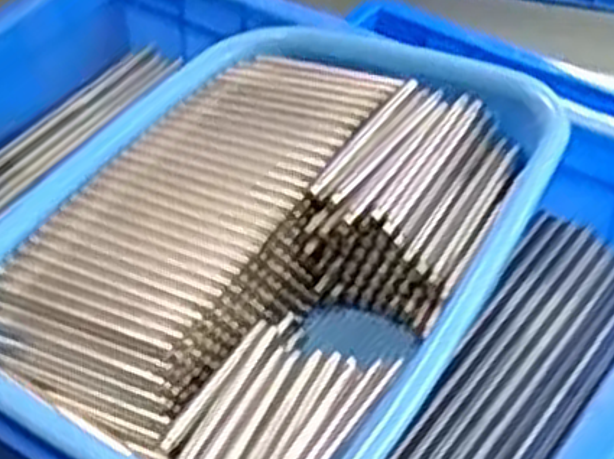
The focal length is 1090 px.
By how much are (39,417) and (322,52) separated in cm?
27.9

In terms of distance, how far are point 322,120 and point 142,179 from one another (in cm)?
10.0

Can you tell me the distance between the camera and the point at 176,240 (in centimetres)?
49.4

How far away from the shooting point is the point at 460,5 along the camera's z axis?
1.641 m

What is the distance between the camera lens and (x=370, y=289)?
0.528 m

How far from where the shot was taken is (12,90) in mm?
642

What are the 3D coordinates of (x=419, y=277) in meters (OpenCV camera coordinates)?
(0.052, 0.023, 0.512)

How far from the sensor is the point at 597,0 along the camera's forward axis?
5.044 feet

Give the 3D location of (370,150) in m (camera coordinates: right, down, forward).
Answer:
(0.031, -0.038, 0.537)

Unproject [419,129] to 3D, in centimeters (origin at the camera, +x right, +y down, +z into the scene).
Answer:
(5.6, -5.0, 54.9)

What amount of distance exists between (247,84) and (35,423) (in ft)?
0.812

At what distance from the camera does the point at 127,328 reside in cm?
45.2

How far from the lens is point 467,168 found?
539 millimetres

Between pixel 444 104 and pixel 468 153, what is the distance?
0.031 m

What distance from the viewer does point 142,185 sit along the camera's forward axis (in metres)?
0.519

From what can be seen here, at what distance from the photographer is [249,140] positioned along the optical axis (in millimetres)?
553

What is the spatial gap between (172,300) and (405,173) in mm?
139

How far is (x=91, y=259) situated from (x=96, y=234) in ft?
0.047
